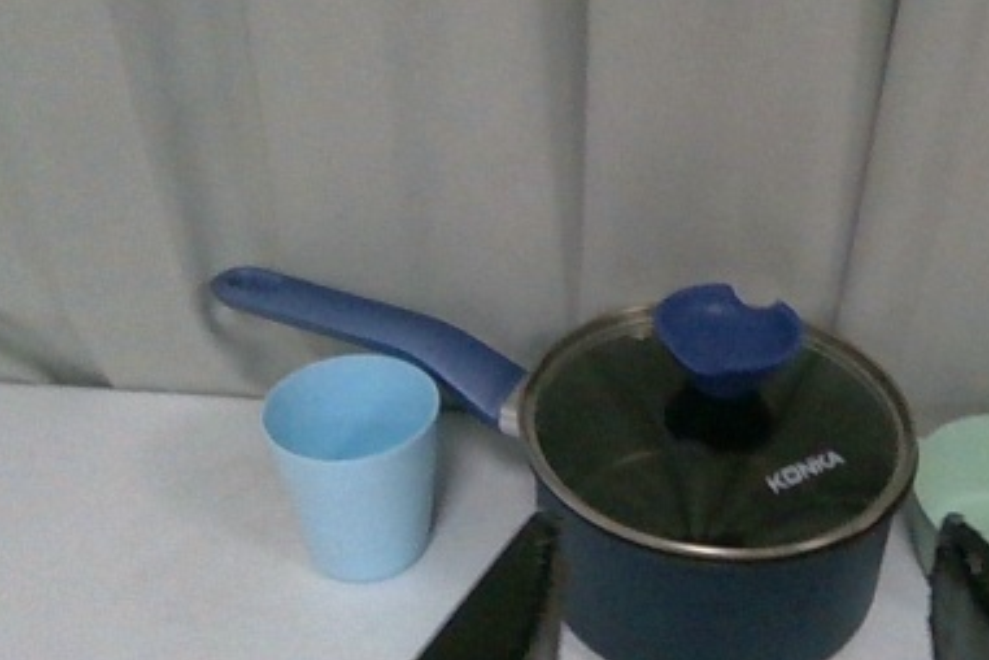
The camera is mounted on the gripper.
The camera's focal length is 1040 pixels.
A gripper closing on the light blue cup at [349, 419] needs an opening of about 6.6 centimetres.
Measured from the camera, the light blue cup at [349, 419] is 49.2 centimetres away.
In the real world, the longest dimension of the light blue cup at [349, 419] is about 10.4 centimetres.
